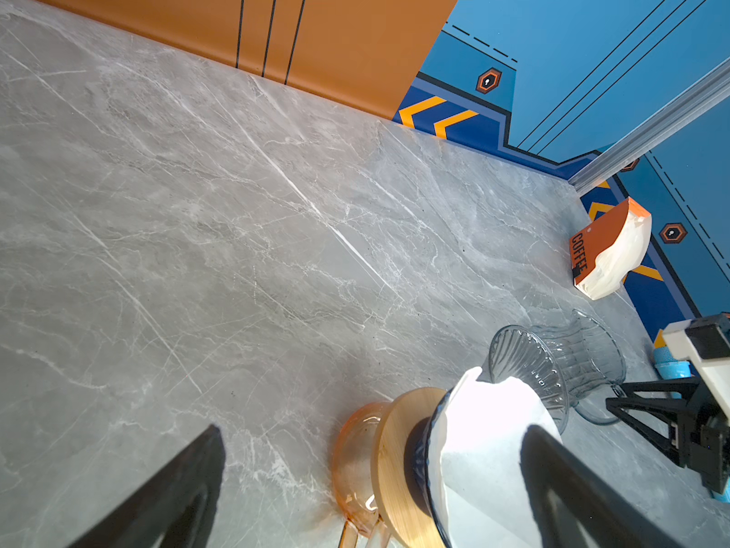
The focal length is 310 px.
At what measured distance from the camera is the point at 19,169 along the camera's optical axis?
280mm

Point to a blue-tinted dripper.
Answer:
[424, 467]

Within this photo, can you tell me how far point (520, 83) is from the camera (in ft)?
1.840

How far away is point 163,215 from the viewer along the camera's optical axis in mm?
316

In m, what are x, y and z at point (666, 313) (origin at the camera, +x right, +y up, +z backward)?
(0.672, -0.081, -0.661)

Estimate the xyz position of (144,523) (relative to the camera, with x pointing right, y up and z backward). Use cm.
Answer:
(-4.4, -4.7, -6.5)

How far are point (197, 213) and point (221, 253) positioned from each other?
0.164ft

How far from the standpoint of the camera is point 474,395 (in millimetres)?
175

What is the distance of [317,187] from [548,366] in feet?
1.158

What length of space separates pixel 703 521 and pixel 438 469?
2.106ft

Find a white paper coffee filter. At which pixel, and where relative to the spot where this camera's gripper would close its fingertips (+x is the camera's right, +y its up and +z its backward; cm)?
(488, 441), offset (8.3, -5.9, -11.6)

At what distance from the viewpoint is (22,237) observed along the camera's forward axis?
10.29 inches

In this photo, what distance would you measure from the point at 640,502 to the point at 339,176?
608 mm

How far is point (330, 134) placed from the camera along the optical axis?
471mm

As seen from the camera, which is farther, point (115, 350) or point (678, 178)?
point (678, 178)

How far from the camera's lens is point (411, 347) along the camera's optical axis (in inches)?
14.71

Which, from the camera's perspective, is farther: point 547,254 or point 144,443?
point 547,254

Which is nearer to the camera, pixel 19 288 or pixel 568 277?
pixel 19 288

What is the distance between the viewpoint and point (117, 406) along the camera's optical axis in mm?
243
